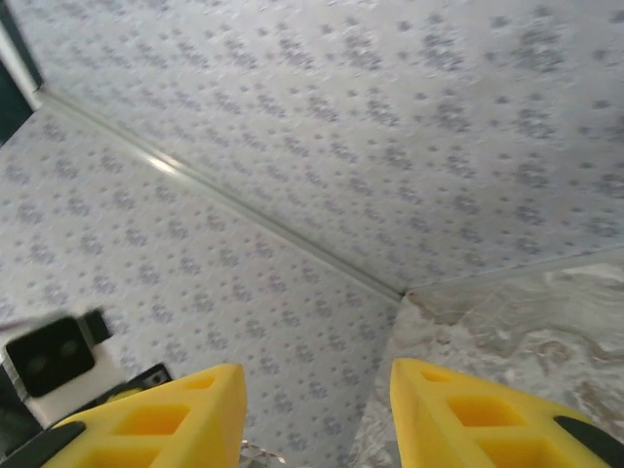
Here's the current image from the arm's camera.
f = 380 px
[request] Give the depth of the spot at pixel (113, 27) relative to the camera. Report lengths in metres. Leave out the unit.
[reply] 0.558
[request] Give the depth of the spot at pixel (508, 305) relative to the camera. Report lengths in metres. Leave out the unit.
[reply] 0.625
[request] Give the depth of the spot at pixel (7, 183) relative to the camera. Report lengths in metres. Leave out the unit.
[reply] 0.761
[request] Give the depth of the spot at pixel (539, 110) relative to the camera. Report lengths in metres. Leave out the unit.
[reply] 0.394
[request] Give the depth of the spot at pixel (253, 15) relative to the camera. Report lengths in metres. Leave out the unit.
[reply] 0.439
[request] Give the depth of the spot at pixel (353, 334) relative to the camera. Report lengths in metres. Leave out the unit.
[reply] 0.945
